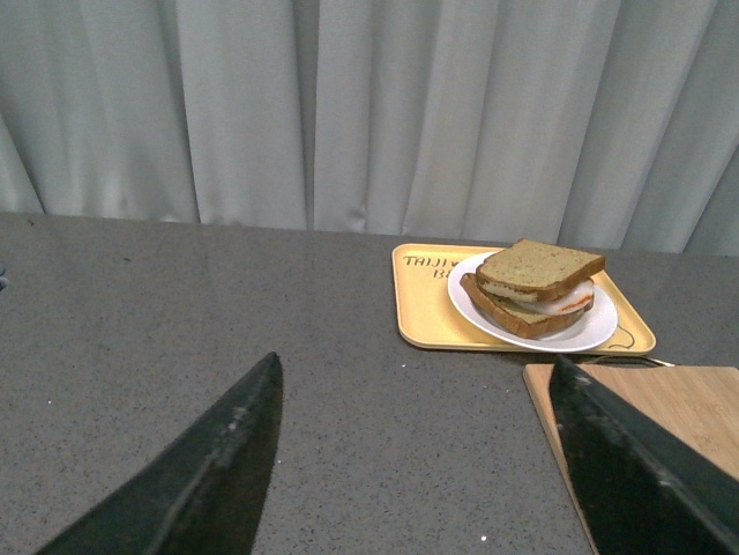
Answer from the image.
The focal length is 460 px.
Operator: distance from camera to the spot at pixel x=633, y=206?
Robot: 72.3 cm.
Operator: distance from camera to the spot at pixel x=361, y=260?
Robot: 68.3 cm.
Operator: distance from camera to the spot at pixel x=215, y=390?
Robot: 45.1 cm.
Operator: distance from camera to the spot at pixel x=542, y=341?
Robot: 50.8 cm.
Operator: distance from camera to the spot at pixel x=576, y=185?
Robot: 72.7 cm.
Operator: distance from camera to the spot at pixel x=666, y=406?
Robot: 45.2 cm.
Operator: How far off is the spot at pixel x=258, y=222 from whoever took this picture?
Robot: 75.4 cm.
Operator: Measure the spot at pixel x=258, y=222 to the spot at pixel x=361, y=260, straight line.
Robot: 19.7 cm.
